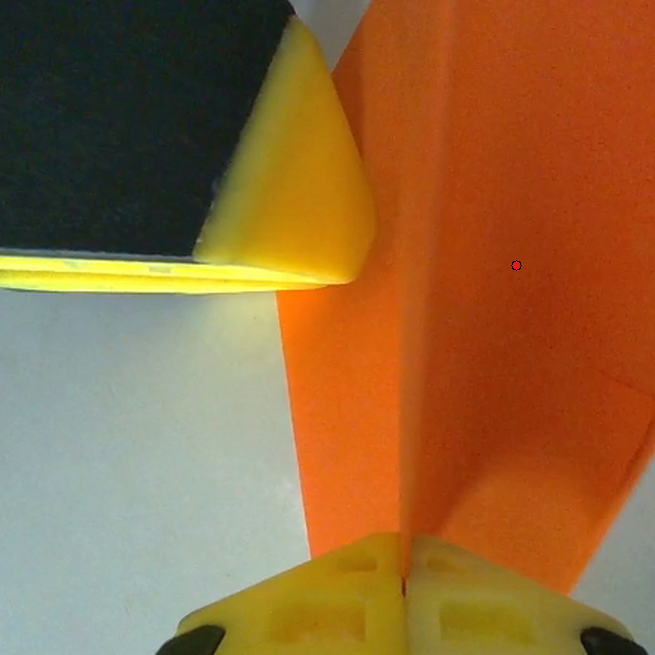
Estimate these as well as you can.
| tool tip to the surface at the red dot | 5.6 cm |
